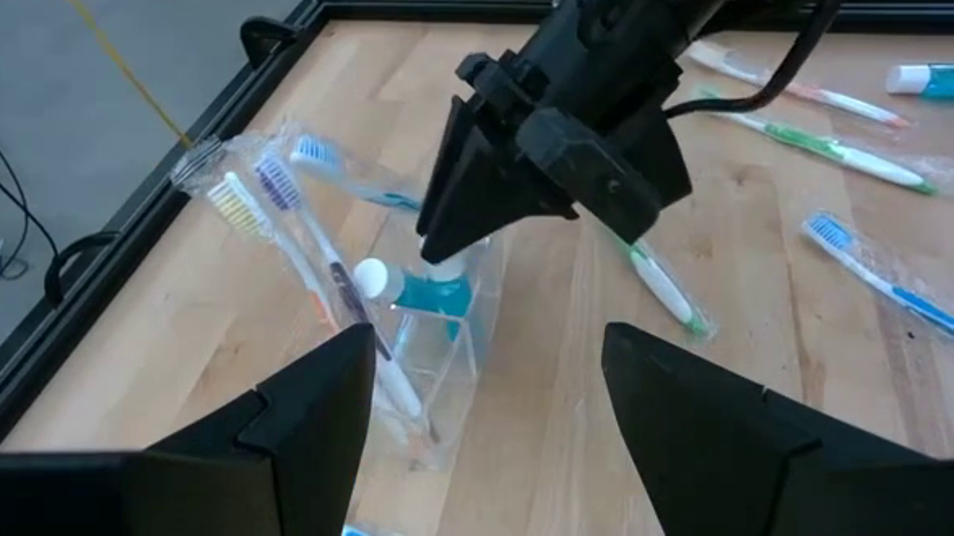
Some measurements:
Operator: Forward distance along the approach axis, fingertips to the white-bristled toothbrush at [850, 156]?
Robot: Roughly 11.9 in
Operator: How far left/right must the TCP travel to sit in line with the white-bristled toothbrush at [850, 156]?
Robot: 11.9 in to the right
